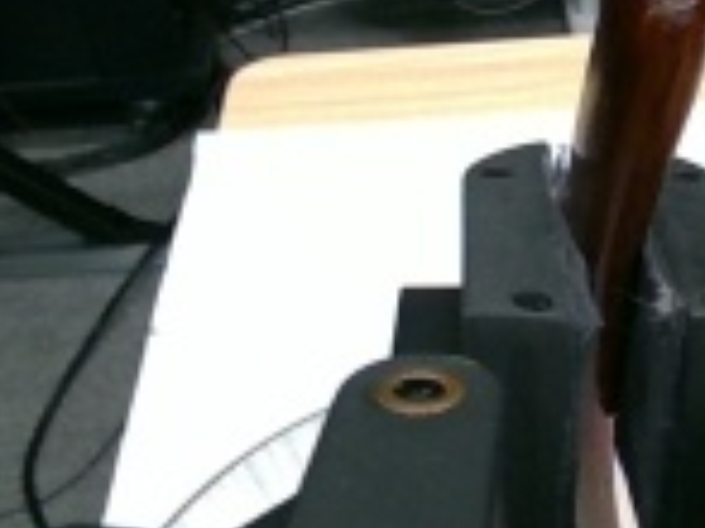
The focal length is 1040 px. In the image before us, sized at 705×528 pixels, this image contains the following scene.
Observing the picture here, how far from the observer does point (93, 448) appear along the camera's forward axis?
1.201 m

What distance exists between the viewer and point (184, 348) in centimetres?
34.7

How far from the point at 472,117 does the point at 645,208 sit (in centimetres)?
35.3

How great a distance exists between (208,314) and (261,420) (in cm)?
5.4

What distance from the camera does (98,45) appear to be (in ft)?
5.167

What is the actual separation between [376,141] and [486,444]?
0.362 metres

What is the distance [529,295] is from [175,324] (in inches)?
11.12

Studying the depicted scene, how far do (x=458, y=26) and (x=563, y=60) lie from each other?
141.7 cm

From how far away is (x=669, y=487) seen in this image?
8.3 cm

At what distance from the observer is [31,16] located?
5.011 feet

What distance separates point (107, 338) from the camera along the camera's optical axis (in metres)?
1.336

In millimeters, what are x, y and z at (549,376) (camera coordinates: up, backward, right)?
(-9, -80, 16)

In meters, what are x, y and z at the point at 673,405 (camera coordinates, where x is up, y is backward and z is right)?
(-0.011, -0.081, 0.026)

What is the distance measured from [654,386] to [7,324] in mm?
1376

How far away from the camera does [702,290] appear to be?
0.268 feet

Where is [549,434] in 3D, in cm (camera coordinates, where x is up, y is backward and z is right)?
(-1.3, -8.1, 1.6)

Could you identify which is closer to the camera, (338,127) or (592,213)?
(592,213)

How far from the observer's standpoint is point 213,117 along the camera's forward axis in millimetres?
1712

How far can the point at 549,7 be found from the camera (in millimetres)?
1889
